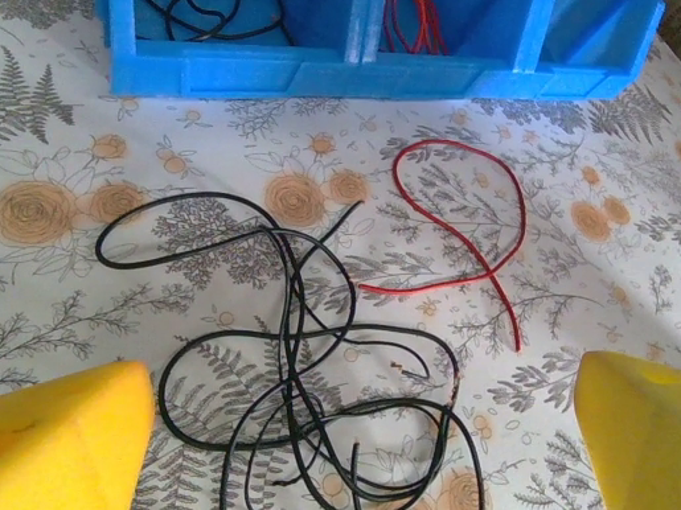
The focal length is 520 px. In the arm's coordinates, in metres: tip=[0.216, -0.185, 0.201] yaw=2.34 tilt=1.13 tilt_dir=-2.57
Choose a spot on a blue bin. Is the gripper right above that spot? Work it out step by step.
Blue bin: pixel (324, 77)
Where the gripper would land: (206, 495)
Error right in the image ≈ 0.031 m
Error up in the image ≈ 0.240 m
Image right, in the arm's axes = (cos(yaw), sin(yaw)) = (cos(2.34), sin(2.34)) = (-0.696, 0.718)
Image up, in the arm's axes = (-sin(yaw), cos(yaw)) = (-0.718, -0.696)
Move = error right × image right + error up × image up = 0.031 × (-0.696, 0.718) + 0.240 × (-0.718, -0.696) = (-0.194, -0.145) m
New position = tip + move = (0.216, -0.185) + (-0.194, -0.145) = (0.022, -0.330) m
Distance to move = √((-0.194)² + (-0.145)²) = 0.242 m
Lined up (within 0.02 m)? 0.242 ≥ 0.02, so no
